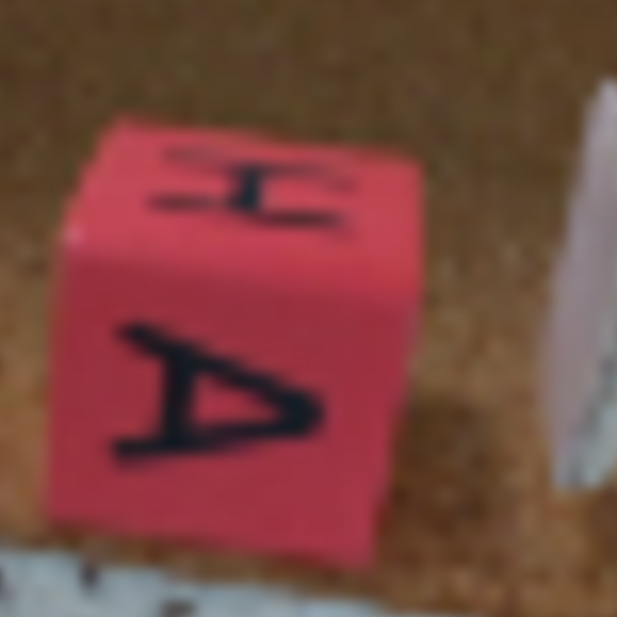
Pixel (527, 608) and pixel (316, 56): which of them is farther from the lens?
Pixel (316, 56).
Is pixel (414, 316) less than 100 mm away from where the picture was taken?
No.
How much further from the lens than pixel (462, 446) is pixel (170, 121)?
80 mm.
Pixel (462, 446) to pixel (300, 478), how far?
37 mm.
